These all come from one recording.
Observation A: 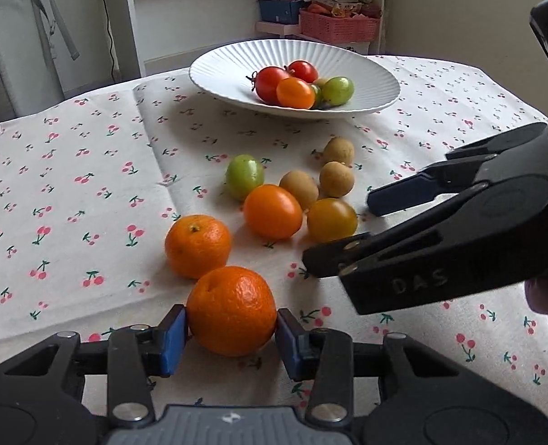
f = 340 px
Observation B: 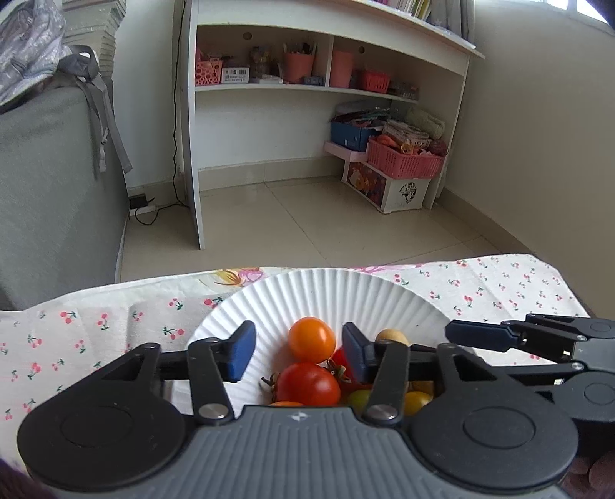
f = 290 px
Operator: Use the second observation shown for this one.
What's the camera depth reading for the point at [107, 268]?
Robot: Maybe 569 mm.
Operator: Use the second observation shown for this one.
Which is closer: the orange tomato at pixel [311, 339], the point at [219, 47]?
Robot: Pretty sure it's the orange tomato at pixel [311, 339].
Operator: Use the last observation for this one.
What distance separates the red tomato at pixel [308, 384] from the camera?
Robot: 157 mm from the camera.
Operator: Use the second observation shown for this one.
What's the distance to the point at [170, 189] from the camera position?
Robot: Depth: 974 mm.
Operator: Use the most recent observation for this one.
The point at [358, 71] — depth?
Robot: Maybe 945 mm.
